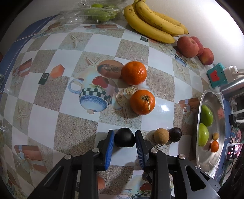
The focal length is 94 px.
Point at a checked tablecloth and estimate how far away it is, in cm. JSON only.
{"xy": [45, 95], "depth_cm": 12.1}
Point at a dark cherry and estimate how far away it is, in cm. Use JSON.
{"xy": [175, 135], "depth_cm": 13.9}
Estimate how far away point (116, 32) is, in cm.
17.7
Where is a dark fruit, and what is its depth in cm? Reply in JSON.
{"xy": [124, 137], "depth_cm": 11.5}
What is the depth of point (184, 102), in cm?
17.7
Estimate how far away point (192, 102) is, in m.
0.183
